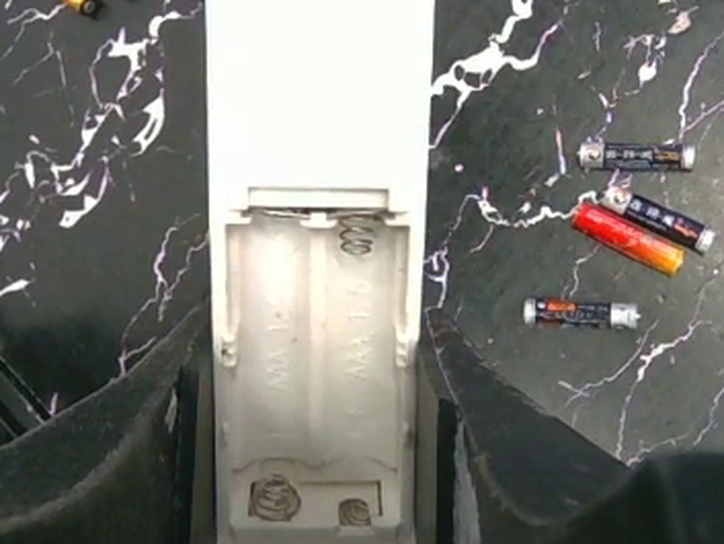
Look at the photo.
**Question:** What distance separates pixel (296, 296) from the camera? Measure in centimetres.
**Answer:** 12.7 cm.

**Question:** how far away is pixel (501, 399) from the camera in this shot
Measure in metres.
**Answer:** 0.102 m.

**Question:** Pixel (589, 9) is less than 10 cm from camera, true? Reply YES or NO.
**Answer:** NO.

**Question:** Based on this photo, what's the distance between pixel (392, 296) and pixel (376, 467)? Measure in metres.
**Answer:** 0.026 m.

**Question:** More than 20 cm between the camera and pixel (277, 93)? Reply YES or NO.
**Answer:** NO.

